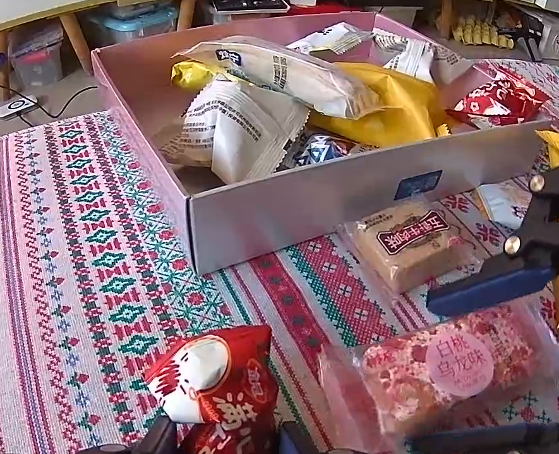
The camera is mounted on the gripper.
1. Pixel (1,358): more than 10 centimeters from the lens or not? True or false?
true
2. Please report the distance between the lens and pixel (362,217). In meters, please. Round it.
0.24 meters
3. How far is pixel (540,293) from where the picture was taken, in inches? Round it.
9 inches
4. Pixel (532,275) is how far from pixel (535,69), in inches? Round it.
17 inches
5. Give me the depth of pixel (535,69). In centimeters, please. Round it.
47 centimeters
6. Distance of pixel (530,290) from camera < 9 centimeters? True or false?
false
